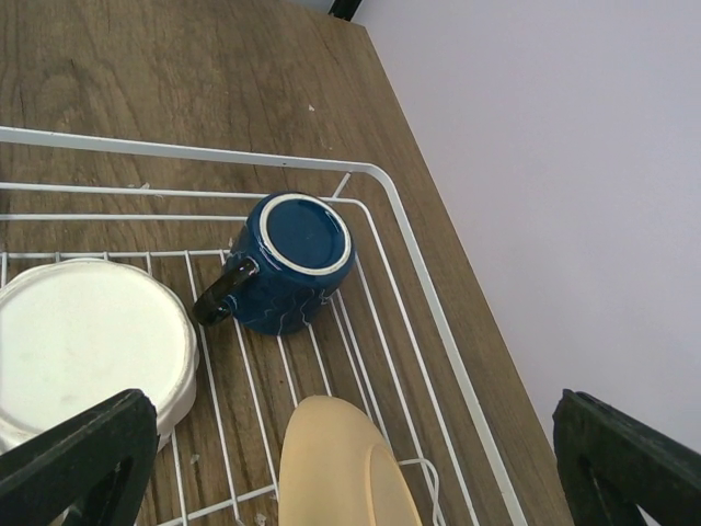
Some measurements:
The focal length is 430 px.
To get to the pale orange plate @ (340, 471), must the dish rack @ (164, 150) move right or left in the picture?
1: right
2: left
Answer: 1: right
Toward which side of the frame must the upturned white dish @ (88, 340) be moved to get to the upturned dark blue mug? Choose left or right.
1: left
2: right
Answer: 2: right
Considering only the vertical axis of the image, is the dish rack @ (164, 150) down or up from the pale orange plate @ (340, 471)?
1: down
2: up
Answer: 2: up
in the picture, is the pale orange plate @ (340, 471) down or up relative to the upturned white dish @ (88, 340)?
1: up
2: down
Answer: 2: down
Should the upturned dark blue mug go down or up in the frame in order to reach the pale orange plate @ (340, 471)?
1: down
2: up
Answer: 1: down
